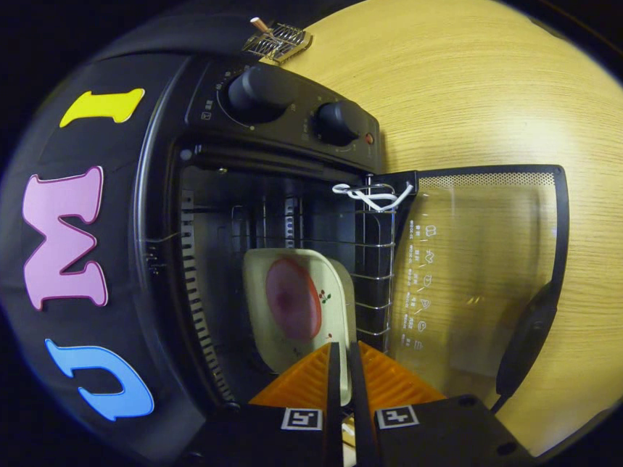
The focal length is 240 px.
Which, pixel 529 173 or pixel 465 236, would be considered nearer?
pixel 529 173

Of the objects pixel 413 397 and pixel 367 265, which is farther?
pixel 367 265

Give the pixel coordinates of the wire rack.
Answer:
(376, 271)

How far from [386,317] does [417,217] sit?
3.98 inches

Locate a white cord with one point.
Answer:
[373, 200]

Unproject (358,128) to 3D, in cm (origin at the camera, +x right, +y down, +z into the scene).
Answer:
(2.8, -7.9, 13.9)

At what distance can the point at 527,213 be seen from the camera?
12.0 cm

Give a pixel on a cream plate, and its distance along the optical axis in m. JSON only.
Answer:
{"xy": [264, 322], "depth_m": 0.216}

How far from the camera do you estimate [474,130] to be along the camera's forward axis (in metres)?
0.14

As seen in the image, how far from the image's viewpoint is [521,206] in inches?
4.87

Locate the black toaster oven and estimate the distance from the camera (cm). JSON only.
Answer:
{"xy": [275, 115], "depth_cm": 10.7}

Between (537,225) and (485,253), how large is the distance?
0.169 ft

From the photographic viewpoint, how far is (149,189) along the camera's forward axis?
79 mm

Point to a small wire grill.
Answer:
[277, 40]

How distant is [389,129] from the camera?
0.668ft

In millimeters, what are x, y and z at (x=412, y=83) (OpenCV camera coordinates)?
(93, -177, 177)

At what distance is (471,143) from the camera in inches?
5.86

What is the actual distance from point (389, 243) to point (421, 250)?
0.160 feet

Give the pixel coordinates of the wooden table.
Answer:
(521,90)

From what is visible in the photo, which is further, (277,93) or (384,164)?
(384,164)

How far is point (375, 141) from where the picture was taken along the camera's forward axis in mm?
181

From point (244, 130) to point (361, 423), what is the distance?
5.88 inches

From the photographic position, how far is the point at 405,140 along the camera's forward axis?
0.19 meters
